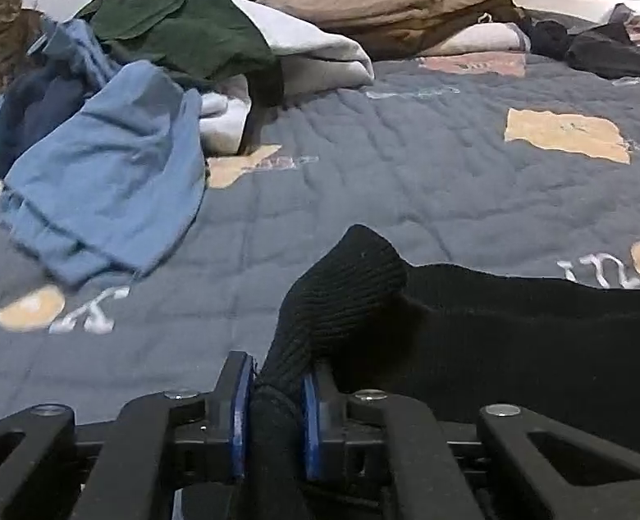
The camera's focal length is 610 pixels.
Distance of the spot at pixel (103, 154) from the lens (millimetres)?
~619 millimetres.

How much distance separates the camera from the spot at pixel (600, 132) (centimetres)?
~84.9 centimetres.

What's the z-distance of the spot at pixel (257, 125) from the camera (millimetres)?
~945 millimetres.

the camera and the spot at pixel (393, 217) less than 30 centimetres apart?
No.

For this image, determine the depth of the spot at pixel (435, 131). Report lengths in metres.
~0.866 metres.

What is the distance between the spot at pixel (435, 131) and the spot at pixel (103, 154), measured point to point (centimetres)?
~47.4 centimetres.

